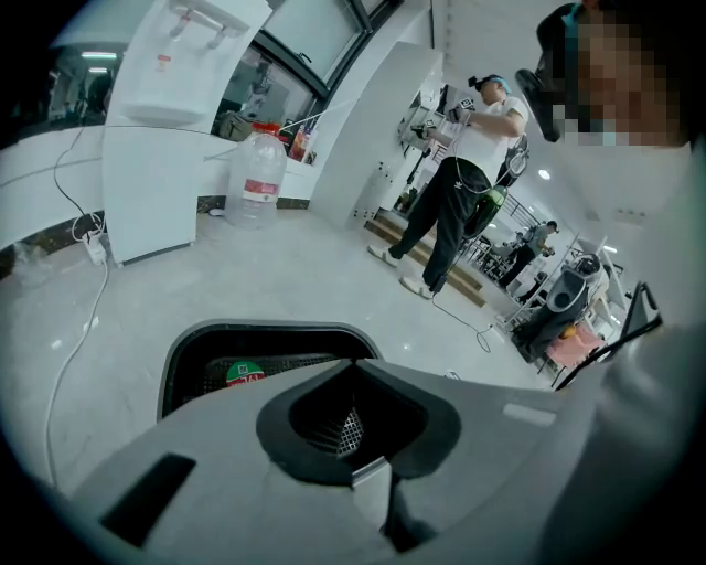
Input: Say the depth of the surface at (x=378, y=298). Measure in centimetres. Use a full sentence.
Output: The surface at (x=378, y=298) sits 83.9 centimeters from the camera.
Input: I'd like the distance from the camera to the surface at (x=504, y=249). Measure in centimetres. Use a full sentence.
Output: The z-distance from the camera to the surface at (x=504, y=249) is 320.1 centimeters.
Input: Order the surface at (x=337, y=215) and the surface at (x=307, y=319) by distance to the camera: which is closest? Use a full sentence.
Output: In this photo, of the surface at (x=337, y=215) and the surface at (x=307, y=319), the one closer to the camera is the surface at (x=307, y=319).
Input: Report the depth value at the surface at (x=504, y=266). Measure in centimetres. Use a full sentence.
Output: From the lens, the surface at (x=504, y=266) is about 334.1 centimeters away.
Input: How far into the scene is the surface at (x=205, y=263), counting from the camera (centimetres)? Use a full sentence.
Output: The surface at (x=205, y=263) has a depth from the camera of 48.4 centimeters.
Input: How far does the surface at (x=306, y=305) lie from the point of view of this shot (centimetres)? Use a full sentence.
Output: The distance from the camera to the surface at (x=306, y=305) comes out to 57.1 centimeters.
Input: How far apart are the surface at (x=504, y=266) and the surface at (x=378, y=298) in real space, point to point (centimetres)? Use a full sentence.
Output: Going straight from the surface at (x=504, y=266) to the surface at (x=378, y=298) covers 447.0 centimeters.
